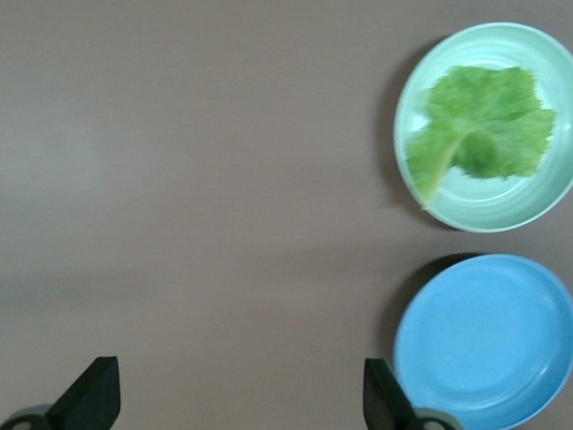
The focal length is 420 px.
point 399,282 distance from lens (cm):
44.3
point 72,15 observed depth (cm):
37.4
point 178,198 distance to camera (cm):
40.4
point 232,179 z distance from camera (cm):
40.9
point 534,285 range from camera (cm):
44.9
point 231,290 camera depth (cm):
42.1
